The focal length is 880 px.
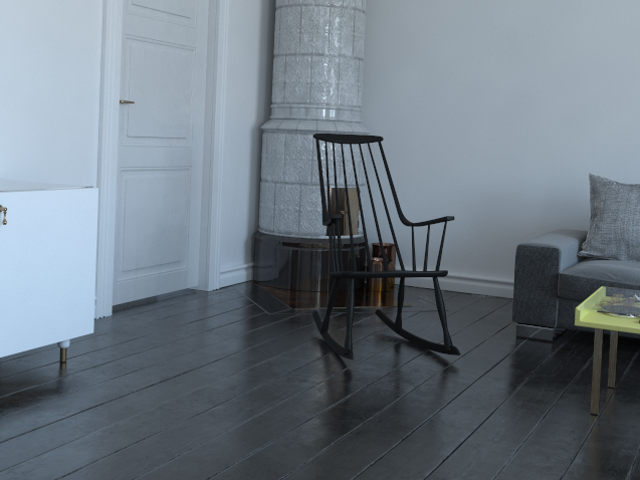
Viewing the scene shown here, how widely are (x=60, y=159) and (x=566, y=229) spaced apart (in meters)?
2.99

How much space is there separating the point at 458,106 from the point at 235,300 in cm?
196

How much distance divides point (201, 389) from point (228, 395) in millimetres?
124

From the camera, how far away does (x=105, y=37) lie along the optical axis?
4401 millimetres

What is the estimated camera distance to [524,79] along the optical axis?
560cm

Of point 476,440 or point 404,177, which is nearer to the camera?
point 476,440

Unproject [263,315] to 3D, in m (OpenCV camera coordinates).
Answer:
(-0.31, 0.41, 4.84)

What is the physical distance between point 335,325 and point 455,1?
2423mm

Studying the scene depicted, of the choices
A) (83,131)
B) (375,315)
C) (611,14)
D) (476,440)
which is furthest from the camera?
(611,14)

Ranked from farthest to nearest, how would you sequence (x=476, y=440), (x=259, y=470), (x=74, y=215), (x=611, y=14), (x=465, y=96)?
(x=465, y=96) → (x=611, y=14) → (x=74, y=215) → (x=476, y=440) → (x=259, y=470)

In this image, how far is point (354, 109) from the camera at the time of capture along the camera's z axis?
18.7 ft

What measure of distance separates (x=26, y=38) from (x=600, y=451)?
2.94 m

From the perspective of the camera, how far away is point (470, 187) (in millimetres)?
5816

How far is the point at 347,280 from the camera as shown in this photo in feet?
18.8

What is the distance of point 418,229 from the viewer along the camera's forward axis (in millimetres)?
6002

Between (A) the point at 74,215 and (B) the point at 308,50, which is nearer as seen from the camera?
(A) the point at 74,215

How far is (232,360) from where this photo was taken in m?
3.89

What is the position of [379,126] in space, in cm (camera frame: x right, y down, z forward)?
(41, -79, 606)

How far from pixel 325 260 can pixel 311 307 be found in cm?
59

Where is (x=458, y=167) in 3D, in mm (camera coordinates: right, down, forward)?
(915, -483, 5839)

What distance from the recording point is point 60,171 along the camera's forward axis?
4251 mm

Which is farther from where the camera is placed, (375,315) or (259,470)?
(375,315)

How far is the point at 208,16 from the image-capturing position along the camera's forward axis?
534 centimetres
